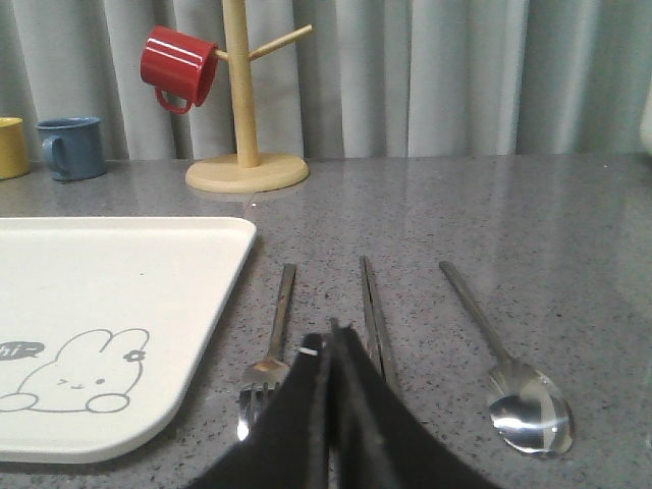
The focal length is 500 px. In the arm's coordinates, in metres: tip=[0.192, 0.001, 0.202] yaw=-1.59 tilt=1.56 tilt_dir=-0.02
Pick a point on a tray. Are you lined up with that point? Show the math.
Tray: at (153, 307)
Spot straight below the gripper: below the picture
Gap right in the picture ≈ -0.123 m
Gap up in the picture ≈ 0.193 m
Picture right, in the arm's axes = (cos(yaw), sin(yaw)) = (cos(-1.59), sin(-1.59)) = (-0.019, -1.000)
Picture up, in the arm's axes = (-sin(yaw), cos(yaw)) = (1.000, -0.019)
Move = gap right × picture right + gap up × picture up = -0.123 × (-0.019, -1.000) + 0.193 × (1.000, -0.019) = (0.195, 0.119) m
Goal = tip + move = (0.192, 0.001) + (0.195, 0.119) = (0.387, 0.120) m
Distance to move = √(0.195² + 0.119²) = 0.228 m
Lined up (within 0.02 m)? 0.228 ≥ 0.02, so no
